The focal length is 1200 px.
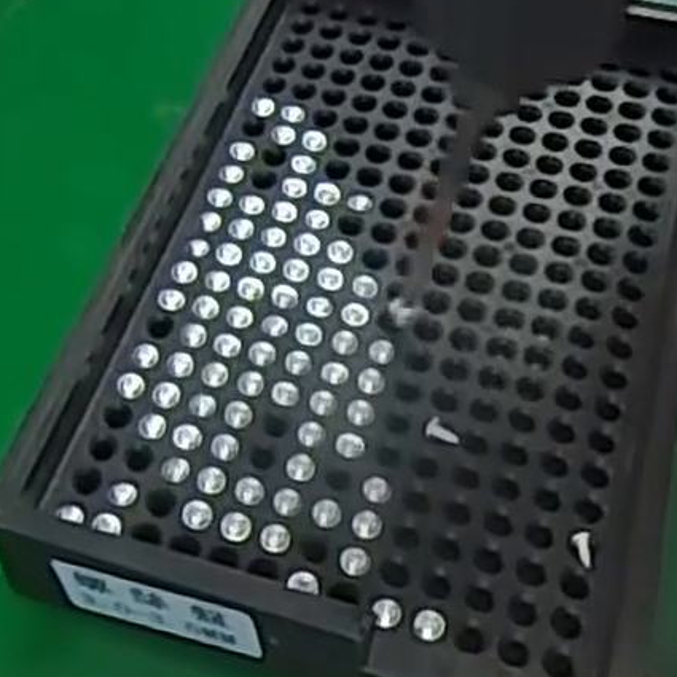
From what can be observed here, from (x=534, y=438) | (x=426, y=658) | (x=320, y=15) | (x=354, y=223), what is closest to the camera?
(x=426, y=658)

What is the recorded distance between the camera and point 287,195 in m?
0.212

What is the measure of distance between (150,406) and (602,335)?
0.239ft

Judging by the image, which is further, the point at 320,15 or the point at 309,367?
the point at 320,15

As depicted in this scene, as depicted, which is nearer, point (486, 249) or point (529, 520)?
point (529, 520)

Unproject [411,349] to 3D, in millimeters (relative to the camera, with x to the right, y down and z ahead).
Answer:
(12, 2, 193)

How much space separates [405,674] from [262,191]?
9.0 centimetres

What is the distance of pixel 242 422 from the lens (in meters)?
0.185

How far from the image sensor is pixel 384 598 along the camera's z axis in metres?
0.168

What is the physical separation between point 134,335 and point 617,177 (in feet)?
0.294

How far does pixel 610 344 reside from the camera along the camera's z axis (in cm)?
19.5

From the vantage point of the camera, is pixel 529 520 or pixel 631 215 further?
pixel 631 215

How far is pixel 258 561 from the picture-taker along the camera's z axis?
171 mm

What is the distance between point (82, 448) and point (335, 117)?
0.081 metres

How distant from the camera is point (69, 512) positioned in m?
0.175

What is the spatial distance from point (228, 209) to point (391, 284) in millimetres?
33

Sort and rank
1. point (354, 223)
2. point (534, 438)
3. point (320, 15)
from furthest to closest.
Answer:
1. point (320, 15)
2. point (354, 223)
3. point (534, 438)

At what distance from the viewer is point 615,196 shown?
212 mm

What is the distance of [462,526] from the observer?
0.176 metres

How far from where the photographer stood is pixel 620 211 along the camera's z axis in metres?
0.211

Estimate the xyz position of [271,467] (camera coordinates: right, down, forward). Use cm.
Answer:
(-1.0, 1.9, 18.0)

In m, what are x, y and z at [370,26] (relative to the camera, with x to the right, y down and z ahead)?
(0.006, -0.062, 0.238)

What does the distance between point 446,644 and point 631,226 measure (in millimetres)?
82
